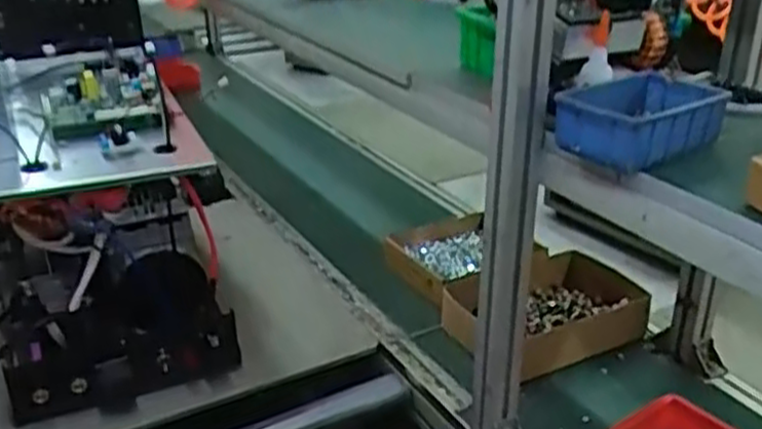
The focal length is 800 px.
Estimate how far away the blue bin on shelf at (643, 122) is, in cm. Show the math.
Edges: (554, 139), (731, 96)
Actual size ≈ 18.2 cm
Size in the image = √((731 - 554)² + (139 - 96)²) = 182 px
Depth = focal length × actual size / size in the image = 800 × 18.2 / 182 = 80.0 cm
